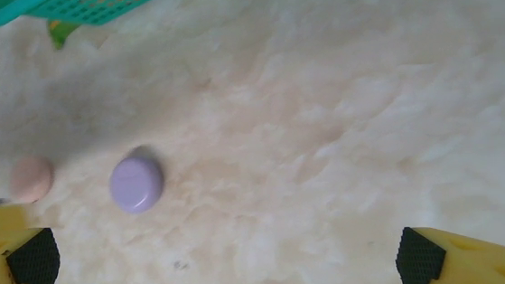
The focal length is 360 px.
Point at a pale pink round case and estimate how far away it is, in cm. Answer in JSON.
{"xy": [31, 178], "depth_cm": 35.9}
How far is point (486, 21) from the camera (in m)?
0.23
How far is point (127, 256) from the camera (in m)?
0.32
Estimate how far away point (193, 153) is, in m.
0.30
